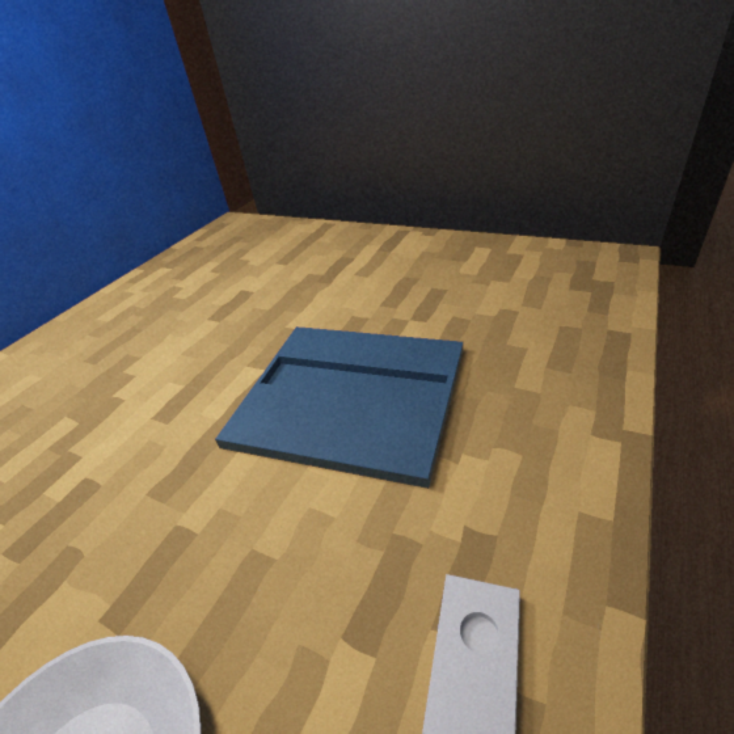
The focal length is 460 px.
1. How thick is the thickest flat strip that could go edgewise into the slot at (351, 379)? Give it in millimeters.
46
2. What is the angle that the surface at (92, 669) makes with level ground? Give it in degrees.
36
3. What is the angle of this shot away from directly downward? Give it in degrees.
51
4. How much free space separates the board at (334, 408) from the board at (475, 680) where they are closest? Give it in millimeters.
77
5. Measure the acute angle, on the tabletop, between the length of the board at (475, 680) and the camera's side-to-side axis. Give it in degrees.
74
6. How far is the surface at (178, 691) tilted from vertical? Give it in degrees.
54
